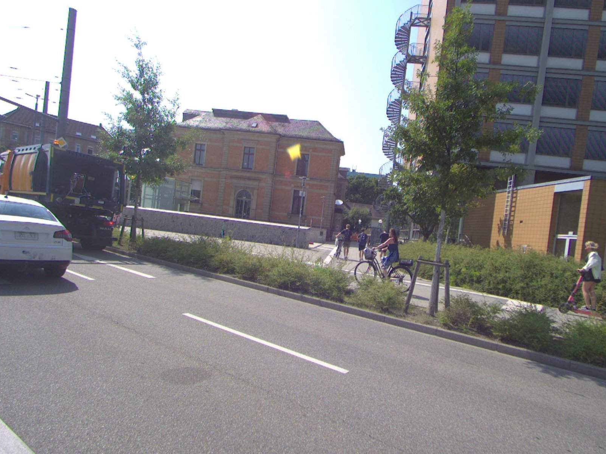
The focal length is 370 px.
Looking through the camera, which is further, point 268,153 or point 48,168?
point 268,153

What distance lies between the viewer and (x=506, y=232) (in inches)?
904

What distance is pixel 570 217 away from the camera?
19086 millimetres

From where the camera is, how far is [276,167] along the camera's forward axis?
141 ft

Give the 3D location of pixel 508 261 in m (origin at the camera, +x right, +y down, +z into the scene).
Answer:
(6.96, 1.12, 12.45)

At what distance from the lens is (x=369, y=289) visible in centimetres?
889

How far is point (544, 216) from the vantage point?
64.9 ft

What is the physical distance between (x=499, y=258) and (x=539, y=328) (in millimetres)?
6783

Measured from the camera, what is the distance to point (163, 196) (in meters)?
35.2

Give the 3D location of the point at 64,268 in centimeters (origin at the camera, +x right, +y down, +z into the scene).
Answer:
(-440, 74, 703)

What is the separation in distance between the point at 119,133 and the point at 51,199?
4.41m

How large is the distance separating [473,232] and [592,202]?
39.1 feet

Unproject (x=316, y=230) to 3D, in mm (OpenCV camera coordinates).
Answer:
(1302, 362, 34971)

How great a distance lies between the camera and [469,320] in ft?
23.9

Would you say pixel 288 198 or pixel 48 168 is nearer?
pixel 48 168

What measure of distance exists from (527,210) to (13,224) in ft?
77.1

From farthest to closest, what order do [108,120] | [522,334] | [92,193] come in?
[108,120], [92,193], [522,334]

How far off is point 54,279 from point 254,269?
14.1 feet

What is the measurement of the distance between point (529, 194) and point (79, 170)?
22.4 m

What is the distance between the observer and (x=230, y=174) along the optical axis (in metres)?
42.9

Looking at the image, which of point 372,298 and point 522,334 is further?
point 372,298

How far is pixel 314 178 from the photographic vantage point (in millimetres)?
42312

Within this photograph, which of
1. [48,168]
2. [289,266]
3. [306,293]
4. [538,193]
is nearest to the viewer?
[306,293]
